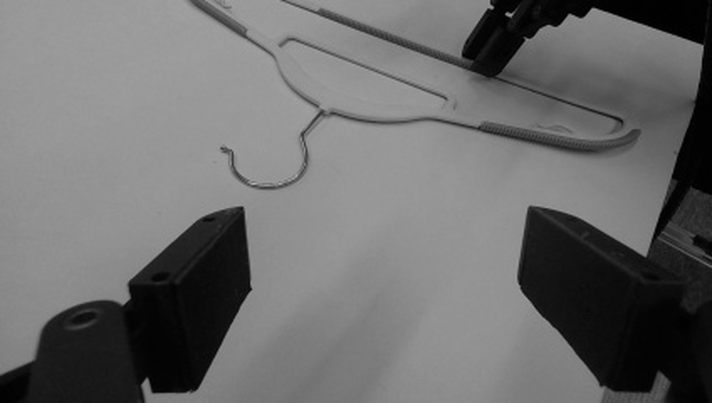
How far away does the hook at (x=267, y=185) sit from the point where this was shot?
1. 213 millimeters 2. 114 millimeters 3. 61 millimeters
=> 1
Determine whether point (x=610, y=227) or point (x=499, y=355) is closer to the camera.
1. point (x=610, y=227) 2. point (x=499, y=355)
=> 2
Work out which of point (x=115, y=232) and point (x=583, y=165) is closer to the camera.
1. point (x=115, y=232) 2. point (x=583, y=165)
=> 1
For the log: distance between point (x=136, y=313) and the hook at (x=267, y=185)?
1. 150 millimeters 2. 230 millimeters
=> 1
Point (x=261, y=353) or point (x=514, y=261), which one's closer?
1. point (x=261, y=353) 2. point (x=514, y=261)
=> 1
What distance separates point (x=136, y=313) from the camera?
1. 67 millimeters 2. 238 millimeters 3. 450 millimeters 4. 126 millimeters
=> 1
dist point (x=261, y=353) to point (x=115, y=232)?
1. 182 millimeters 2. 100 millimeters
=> 2
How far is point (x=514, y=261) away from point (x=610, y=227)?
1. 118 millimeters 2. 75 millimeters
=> 2
